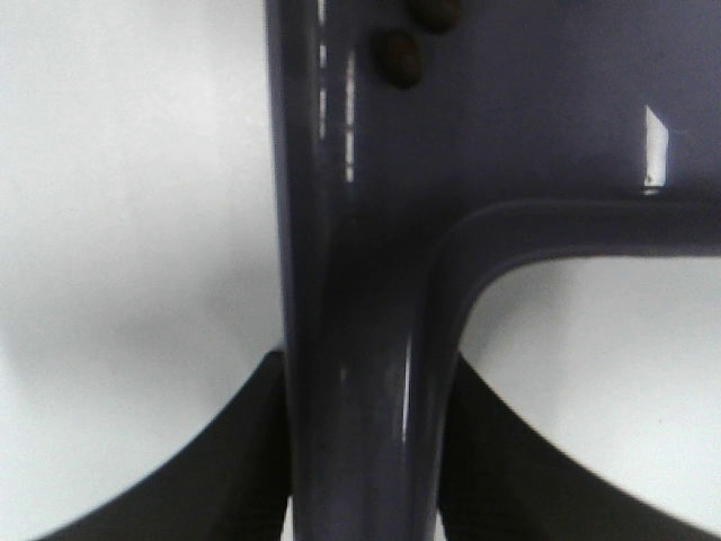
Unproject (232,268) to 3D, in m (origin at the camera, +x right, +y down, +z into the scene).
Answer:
(-0.027, 0.005, 0.118)

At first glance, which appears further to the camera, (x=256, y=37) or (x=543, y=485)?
(x=256, y=37)

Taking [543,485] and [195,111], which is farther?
[195,111]

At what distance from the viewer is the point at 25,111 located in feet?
0.34

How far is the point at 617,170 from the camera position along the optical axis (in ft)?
0.37

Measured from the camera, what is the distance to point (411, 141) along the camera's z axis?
0.10 meters

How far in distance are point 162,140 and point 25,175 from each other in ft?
0.09

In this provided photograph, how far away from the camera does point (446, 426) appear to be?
3.97 inches

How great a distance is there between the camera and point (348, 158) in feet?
0.34

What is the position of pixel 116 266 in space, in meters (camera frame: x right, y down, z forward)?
(-0.050, 0.004, 0.116)

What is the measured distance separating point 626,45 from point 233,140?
0.07 meters

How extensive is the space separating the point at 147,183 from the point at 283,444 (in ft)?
0.18

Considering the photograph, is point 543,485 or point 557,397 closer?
point 543,485

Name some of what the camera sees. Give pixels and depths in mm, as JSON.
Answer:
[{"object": "dustpan handle", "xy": [361, 373], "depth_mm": 120}]

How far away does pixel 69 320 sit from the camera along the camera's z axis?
0.12 metres

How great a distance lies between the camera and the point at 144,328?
0.400 feet

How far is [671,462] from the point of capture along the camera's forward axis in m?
0.15

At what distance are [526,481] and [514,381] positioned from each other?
72 mm
